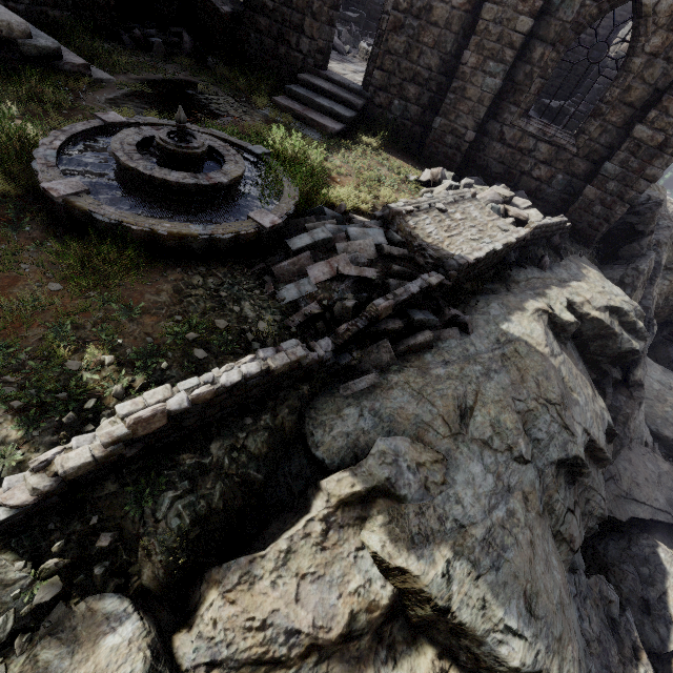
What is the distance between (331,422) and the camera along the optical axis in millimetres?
4242

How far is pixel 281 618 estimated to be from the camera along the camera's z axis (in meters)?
3.03

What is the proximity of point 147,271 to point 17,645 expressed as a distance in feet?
12.9

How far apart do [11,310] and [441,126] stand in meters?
11.7

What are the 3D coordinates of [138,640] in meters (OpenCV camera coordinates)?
(-1.54, 2.36, 2.61)

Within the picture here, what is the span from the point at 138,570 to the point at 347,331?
3.27 meters

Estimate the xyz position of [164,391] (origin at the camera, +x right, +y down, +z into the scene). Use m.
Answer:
(-1.51, 0.48, 2.95)

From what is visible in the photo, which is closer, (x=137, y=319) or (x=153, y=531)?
(x=153, y=531)

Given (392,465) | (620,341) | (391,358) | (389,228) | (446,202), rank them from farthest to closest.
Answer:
1. (620,341)
2. (446,202)
3. (389,228)
4. (391,358)
5. (392,465)

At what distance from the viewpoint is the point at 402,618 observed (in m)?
3.60

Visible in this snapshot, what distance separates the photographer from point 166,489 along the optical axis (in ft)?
10.4

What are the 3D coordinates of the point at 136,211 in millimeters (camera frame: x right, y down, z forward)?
(-2981, -1854, 5008)

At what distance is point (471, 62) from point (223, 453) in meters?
11.9

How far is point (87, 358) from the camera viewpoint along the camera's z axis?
3600mm

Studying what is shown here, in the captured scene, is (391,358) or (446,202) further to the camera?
(446,202)

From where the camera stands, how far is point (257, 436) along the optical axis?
3701 mm

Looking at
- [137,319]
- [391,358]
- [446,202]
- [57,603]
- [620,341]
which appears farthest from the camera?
[620,341]

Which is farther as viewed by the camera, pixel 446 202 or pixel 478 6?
pixel 478 6

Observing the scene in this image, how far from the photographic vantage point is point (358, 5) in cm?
2573

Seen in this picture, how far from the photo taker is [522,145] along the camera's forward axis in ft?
34.0

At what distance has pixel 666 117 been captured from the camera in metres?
8.48

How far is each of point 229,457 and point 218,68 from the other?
13267 millimetres

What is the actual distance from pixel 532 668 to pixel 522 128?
12.2m
